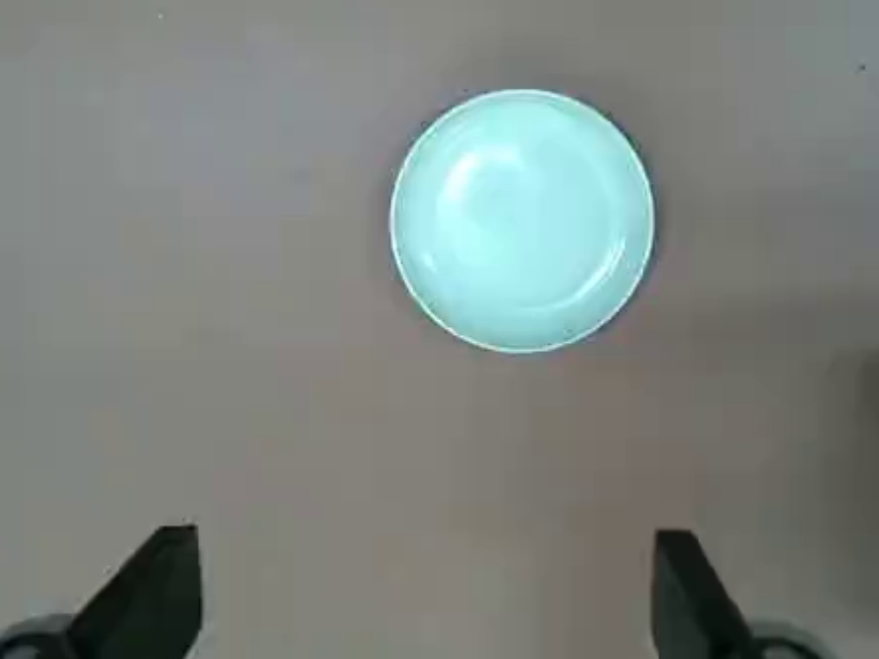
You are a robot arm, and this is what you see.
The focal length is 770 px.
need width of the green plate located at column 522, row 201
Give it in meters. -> 0.198
